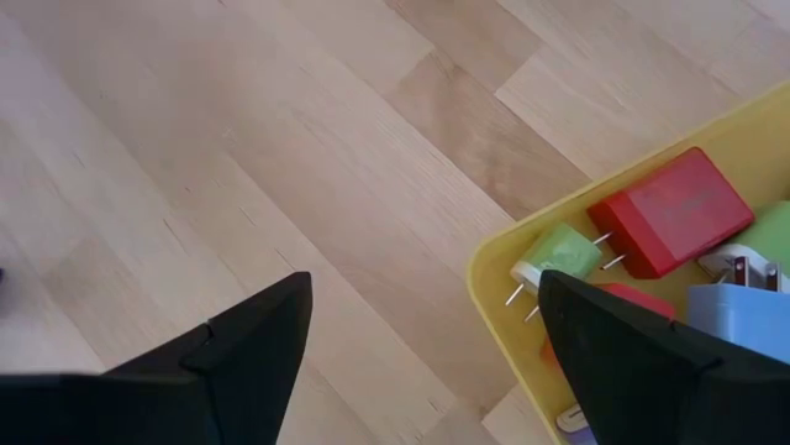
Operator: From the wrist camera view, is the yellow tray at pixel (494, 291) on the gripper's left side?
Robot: No.
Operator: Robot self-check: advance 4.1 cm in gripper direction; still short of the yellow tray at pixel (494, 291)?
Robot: Yes.
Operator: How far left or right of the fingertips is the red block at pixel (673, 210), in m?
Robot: Right by 0.124 m.
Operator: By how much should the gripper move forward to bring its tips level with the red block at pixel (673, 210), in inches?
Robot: ~3.4 in.
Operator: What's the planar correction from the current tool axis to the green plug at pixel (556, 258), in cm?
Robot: Right by 6.7 cm, then down by 2.8 cm.
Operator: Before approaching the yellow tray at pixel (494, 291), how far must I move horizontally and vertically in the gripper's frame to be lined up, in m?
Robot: Right by 0.045 m, then down by 0.058 m.
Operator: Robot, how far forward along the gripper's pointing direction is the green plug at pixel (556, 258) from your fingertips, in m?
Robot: ~0.080 m.
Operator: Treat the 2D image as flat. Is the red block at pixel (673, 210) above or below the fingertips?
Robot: Above.
